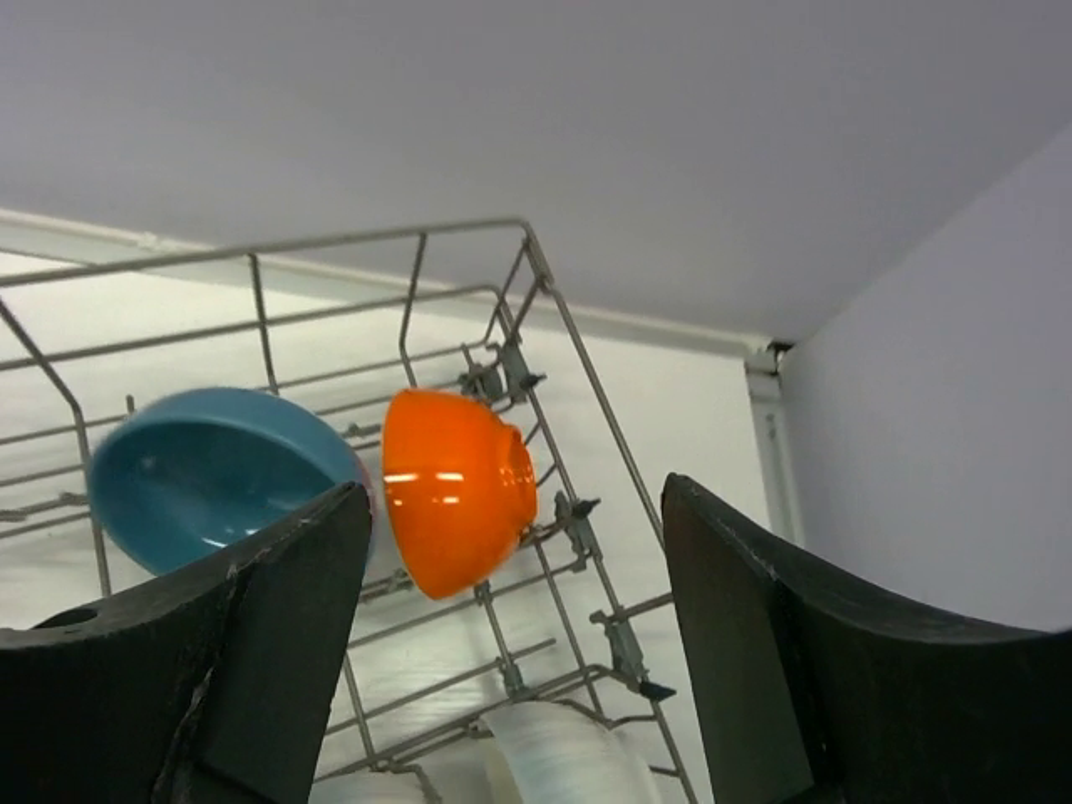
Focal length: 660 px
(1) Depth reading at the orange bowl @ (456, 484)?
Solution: About 32.7 centimeters from the camera.
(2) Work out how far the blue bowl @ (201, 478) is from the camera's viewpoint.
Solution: The blue bowl @ (201, 478) sits about 29.2 centimeters away.
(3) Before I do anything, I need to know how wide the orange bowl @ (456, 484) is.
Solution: Around 7.9 centimeters across.
